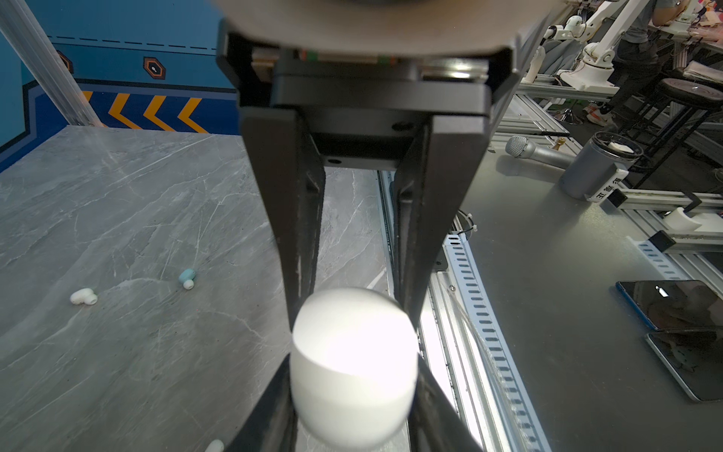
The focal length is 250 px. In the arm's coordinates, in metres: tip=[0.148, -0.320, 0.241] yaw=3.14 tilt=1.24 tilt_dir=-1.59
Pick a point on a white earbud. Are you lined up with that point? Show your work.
White earbud: pixel (83, 296)
Going straight down, the gripper lands at: (350, 367)
Offset right in the picture: about -0.325 m
Offset up in the picture: about 0.134 m
Picture right, in the arm's axes = (cos(yaw), sin(yaw)) = (cos(3.14), sin(3.14)) = (-1.000, 0.002)
Picture up, in the arm's axes = (-sin(yaw), cos(yaw)) = (-0.002, -1.000)
Move = offset right * picture right + offset up * picture up = -0.325 * (-1.000, 0.002) + 0.134 * (-0.002, -1.000) = (0.325, -0.135) m
Target = tip + move = (0.148, -0.320) + (0.325, -0.135) = (0.473, -0.455) m
Distance to move = sqrt(0.325^2 + (-0.135)^2) = 0.352 m
Lined up (within 0.02 m)? 0.352 >= 0.02, so no
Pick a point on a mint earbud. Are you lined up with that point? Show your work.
Mint earbud: pixel (187, 277)
Going straight down, the gripper lands at: (350, 367)
Offset right in the picture: about -0.209 m
Offset up in the picture: about 0.164 m
Picture right, in the arm's axes = (cos(yaw), sin(yaw)) = (cos(3.14), sin(3.14)) = (-1.000, 0.002)
Picture up, in the arm's axes = (-sin(yaw), cos(yaw)) = (-0.002, -1.000)
Move = offset right * picture right + offset up * picture up = -0.209 * (-1.000, 0.002) + 0.164 * (-0.002, -1.000) = (0.209, -0.164) m
Target = tip + move = (0.148, -0.320) + (0.209, -0.164) = (0.357, -0.484) m
Distance to move = sqrt(0.209^2 + (-0.164)^2) = 0.266 m
Lined up (within 0.02 m)? 0.266 >= 0.02, so no
